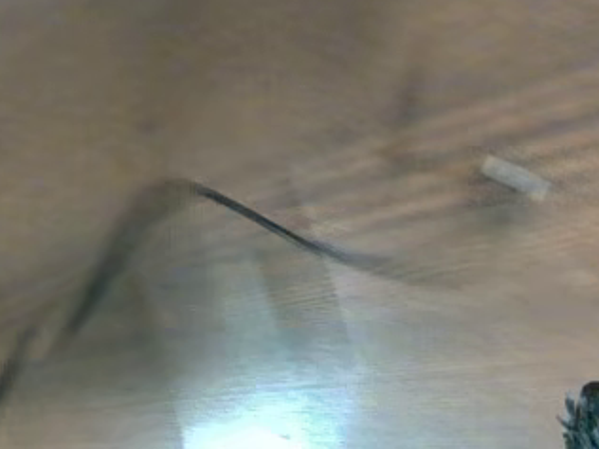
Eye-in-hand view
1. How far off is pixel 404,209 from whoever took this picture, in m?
I'd estimate 0.258m.
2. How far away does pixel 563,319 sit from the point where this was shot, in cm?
I'd estimate 23.5cm.
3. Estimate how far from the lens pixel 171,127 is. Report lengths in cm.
Around 31.7cm.
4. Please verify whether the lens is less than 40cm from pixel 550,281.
yes
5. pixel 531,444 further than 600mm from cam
no
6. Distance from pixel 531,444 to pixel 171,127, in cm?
It's about 22.1cm.
